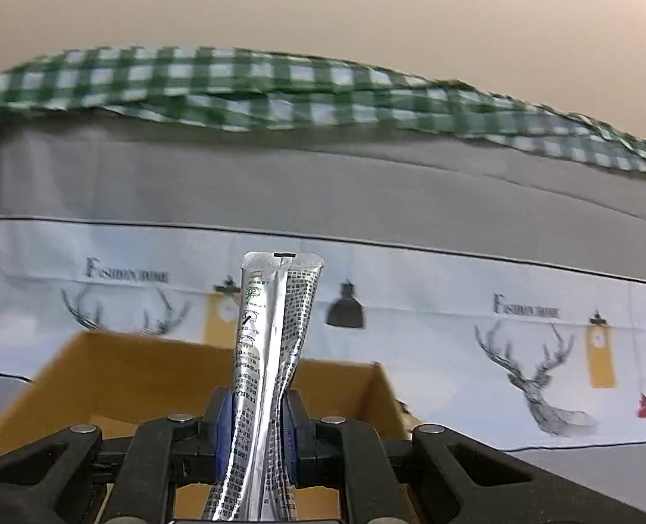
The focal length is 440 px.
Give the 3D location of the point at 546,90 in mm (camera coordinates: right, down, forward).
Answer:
(457, -345, 769)

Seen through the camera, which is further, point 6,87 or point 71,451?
point 6,87

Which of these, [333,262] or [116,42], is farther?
[116,42]

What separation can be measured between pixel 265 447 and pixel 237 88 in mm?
571

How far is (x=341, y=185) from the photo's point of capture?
627 millimetres

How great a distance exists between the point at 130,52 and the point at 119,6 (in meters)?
0.174

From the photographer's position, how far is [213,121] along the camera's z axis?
22.87 inches

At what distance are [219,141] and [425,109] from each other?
0.306 m

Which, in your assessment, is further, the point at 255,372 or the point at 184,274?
the point at 184,274

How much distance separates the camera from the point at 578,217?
0.676 metres

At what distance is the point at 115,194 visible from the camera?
58.8 centimetres

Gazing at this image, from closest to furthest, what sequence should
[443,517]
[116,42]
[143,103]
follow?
[443,517] → [143,103] → [116,42]

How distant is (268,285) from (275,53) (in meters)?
0.596

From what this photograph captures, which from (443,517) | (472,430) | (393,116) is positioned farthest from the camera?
(393,116)

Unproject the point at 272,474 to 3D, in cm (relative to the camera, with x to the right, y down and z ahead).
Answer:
(-1.2, 5.8, 11.2)

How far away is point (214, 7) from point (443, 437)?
2.656 feet

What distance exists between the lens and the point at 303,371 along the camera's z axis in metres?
0.377

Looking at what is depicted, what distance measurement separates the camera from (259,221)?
615 mm

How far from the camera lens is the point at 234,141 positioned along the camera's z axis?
60.2 centimetres

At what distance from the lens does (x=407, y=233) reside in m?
0.640

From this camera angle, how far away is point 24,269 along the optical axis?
0.553 metres

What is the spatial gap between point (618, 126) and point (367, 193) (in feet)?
2.145

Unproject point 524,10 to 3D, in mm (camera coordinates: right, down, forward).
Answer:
(425, -509, 733)
